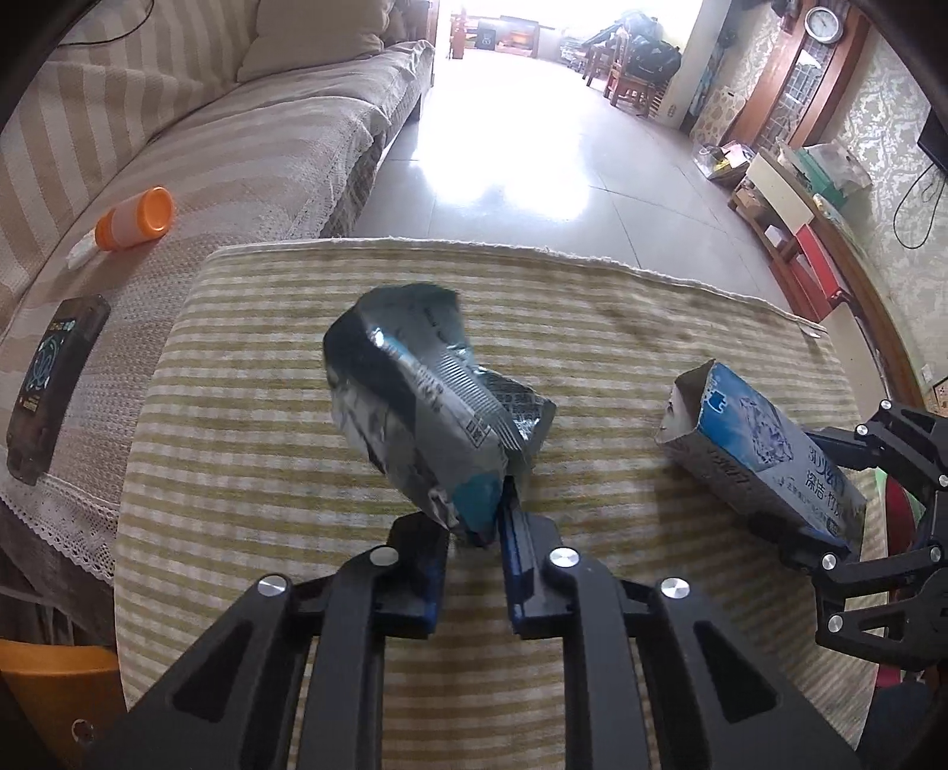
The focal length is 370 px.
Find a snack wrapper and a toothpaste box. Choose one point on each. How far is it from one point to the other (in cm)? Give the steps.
Snack wrapper: at (445, 426), depth ≈ 8.4 cm
Toothpaste box: at (718, 429), depth ≈ 11.8 cm
Gap across the image ≈ 10.2 cm
Depth gap = 11.8 - 8.4 = 3.4 cm
Distance = √(gap across the image² + depth gap²) = √(10.2² + 3.4²) = 10.8 cm
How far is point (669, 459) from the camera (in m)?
0.150
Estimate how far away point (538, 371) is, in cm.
16.2
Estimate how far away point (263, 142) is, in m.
0.357
